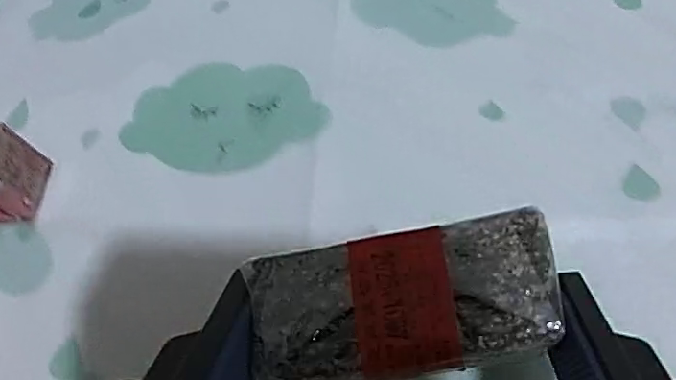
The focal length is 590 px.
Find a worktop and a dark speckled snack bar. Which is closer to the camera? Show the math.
Worktop: at (513, 57), depth ≈ 19.8 cm
Dark speckled snack bar: at (403, 306), depth ≈ 10.1 cm
Depths: 10.1 < 19.8
Answer: dark speckled snack bar
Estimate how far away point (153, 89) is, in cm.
19.8
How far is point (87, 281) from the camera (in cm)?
15.1
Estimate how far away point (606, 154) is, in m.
0.170
